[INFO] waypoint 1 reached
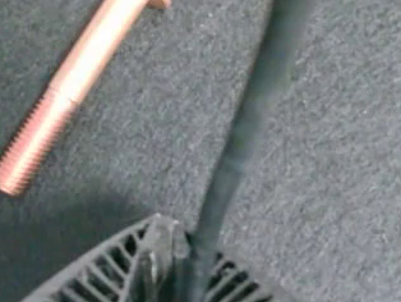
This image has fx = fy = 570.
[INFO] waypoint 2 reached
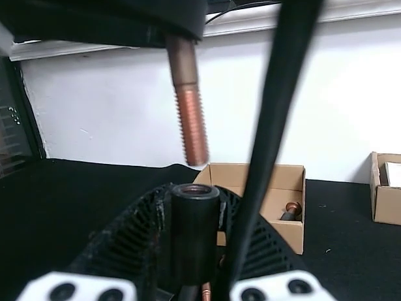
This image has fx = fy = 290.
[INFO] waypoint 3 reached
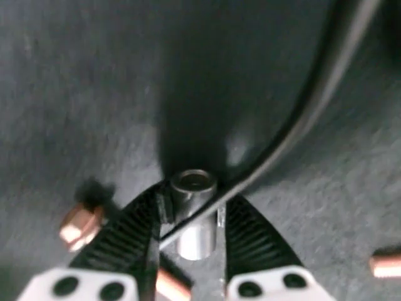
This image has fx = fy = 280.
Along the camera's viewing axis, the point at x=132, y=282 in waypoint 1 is 0.11 m out.
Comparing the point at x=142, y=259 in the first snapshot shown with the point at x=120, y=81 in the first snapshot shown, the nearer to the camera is the point at x=142, y=259 in the first snapshot shown.
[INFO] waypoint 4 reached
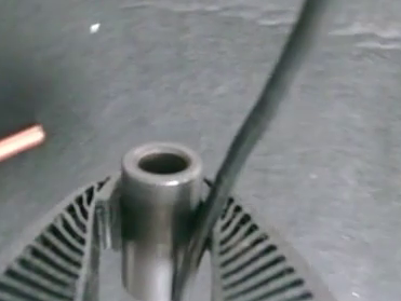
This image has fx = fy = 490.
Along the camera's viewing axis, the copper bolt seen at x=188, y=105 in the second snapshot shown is 0.11 m out.
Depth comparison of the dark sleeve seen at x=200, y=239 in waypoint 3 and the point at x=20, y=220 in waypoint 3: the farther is the point at x=20, y=220 in waypoint 3.
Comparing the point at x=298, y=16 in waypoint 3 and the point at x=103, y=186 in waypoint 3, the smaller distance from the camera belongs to the point at x=298, y=16 in waypoint 3.
